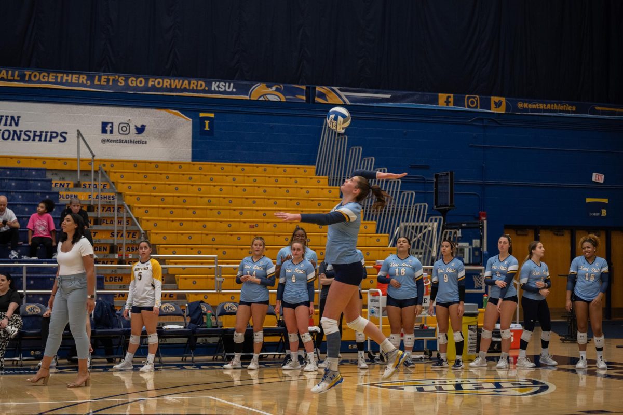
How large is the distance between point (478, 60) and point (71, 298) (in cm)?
1602

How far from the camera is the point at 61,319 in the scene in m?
8.48

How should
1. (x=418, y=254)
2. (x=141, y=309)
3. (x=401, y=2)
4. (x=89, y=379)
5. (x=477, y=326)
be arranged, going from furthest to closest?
(x=401, y=2), (x=418, y=254), (x=477, y=326), (x=141, y=309), (x=89, y=379)

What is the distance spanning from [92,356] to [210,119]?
30.3 ft

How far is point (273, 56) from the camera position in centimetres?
2033

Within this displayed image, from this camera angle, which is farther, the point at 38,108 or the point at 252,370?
the point at 38,108

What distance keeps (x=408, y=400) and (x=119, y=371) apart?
14.2 feet

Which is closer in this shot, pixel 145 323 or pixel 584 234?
pixel 145 323

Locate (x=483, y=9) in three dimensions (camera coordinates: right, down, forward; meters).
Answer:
(4.96, -5.72, 21.95)

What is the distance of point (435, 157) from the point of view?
20.4m

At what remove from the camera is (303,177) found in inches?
728

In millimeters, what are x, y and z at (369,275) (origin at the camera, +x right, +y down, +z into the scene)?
(1191, 1394, 15641)

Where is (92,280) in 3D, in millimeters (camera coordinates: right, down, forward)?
(-2429, 815, 8438)

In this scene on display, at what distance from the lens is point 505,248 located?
35.4ft

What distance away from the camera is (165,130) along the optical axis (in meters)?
18.8

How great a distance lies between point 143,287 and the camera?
10.3 m

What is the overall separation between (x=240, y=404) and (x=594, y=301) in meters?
5.62

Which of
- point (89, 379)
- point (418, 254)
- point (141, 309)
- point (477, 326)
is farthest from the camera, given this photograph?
point (418, 254)

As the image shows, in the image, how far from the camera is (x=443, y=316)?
36.5 feet

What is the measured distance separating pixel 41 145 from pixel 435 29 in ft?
36.5

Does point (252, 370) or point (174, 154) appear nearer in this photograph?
point (252, 370)

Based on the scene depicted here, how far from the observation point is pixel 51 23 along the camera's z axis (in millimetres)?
18797

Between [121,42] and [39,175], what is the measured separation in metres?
4.27
